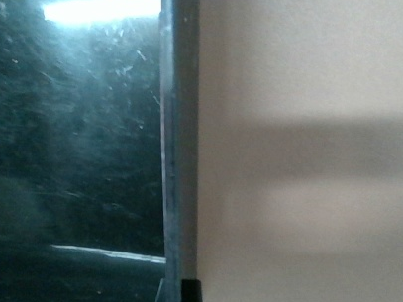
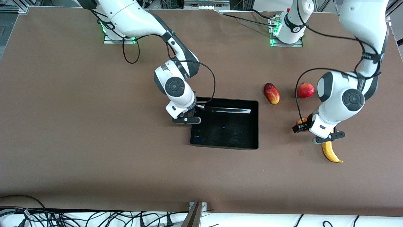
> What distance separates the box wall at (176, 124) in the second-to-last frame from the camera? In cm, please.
9.6 cm
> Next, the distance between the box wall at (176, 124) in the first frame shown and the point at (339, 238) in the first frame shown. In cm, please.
13.4 cm
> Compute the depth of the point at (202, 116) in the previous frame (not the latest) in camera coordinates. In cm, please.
19.3 cm
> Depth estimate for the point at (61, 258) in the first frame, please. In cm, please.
21.5 cm
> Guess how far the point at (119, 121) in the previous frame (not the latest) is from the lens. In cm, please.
19.6 cm
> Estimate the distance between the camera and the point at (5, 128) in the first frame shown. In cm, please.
20.3 cm
